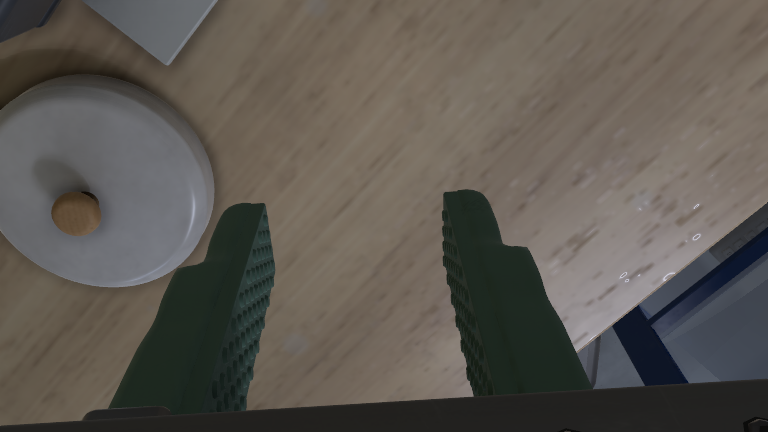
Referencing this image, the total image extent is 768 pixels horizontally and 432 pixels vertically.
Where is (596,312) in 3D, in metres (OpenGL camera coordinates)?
(0.124, -0.056, -0.381)

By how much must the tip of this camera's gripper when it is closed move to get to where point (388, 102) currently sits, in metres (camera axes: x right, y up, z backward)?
(0.009, 0.060, -0.157)

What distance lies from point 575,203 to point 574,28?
9.2 centimetres

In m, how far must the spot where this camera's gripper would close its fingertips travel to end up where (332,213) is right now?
0.185

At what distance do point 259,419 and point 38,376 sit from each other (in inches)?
14.92

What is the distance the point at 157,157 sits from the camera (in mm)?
307

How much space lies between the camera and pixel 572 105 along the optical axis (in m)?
0.324

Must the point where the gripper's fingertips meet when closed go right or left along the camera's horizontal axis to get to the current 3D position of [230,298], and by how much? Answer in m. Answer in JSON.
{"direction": "left", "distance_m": 0.022}

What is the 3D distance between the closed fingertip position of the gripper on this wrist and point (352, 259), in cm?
19.8

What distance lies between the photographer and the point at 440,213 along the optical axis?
13.75 inches

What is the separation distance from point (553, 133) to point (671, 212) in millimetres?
83

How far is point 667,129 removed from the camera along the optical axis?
33.1 cm

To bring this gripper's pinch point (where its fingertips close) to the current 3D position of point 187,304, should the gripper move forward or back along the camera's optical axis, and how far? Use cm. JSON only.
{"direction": "back", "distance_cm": 4.4}

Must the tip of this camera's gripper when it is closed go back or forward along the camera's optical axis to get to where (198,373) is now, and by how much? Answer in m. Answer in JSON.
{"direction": "back", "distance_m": 0.061}

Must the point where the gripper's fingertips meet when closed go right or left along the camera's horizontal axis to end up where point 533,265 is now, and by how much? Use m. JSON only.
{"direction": "right", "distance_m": 0.035}

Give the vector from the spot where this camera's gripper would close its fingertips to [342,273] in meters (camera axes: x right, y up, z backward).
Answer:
(-0.016, -0.028, -0.201)

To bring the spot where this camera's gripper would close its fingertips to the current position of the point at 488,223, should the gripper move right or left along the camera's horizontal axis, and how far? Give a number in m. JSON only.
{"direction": "right", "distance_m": 0.029}

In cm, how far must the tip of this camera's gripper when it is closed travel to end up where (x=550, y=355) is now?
7.3

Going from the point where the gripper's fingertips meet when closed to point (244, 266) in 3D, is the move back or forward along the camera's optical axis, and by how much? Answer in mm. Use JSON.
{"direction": "back", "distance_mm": 32}

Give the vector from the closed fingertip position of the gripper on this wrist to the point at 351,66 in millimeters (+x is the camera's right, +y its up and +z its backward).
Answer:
(-9, 75, -149)
